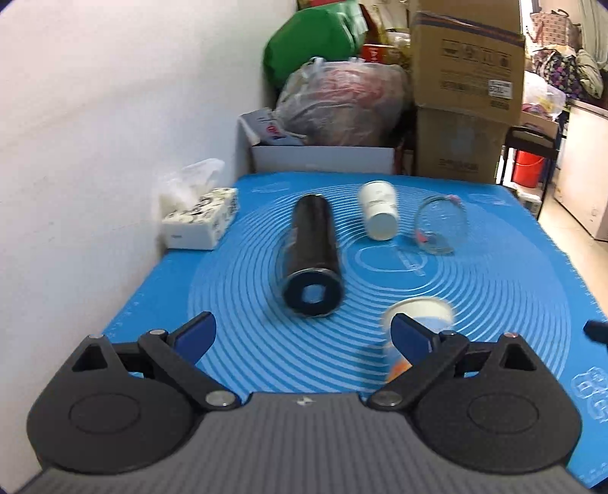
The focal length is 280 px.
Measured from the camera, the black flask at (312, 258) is 29.0 cm away.
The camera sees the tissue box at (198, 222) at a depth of 40.2 cm.
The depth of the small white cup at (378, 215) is 39.8 cm.
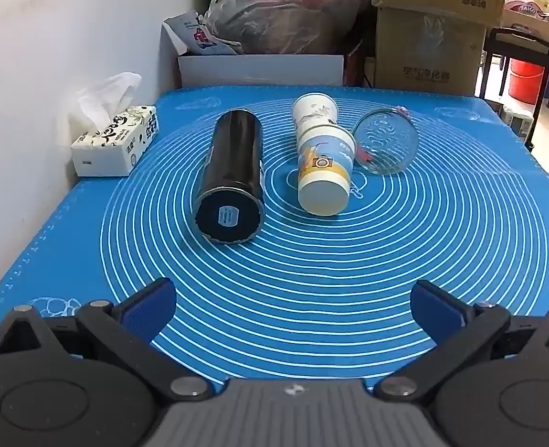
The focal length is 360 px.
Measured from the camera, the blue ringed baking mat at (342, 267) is 32.4 cm away.
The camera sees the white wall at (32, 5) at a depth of 31.1 cm.
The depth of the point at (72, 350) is 8.5 cm.
